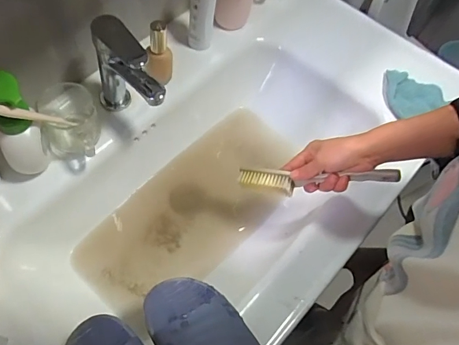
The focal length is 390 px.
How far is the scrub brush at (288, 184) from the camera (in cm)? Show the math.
Edges: (238, 180), (400, 180)
Physical span parallel to the image plane ≈ 23.4 cm
Span in the image = 400 − 238 = 162 px
Depth = focal length × physical span ÷ span in the image = 390 × 23.4 ÷ 162 = 56.3 cm
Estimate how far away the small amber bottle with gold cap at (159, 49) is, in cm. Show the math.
Edges: (161, 20), (161, 84)
Physical span parallel to the image plane ≈ 10.3 cm
Span in the image = 84 − 20 = 64 px
Depth = focal length × physical span ÷ span in the image = 390 × 10.3 ÷ 64 = 62.8 cm
